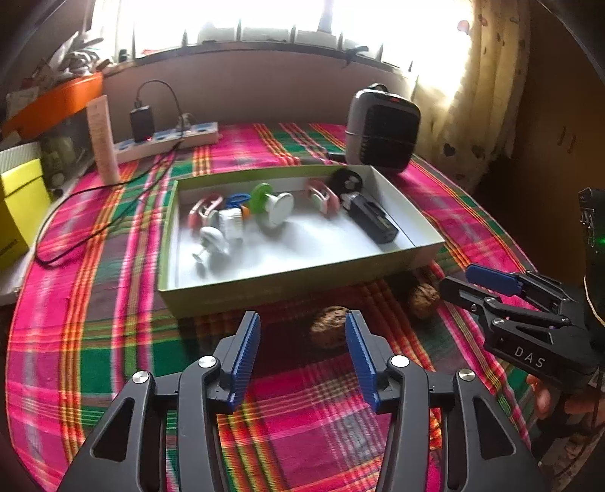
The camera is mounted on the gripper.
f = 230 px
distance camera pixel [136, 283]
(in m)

0.164 meters

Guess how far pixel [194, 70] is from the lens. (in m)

0.387 meters

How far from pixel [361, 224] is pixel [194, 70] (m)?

0.552 meters

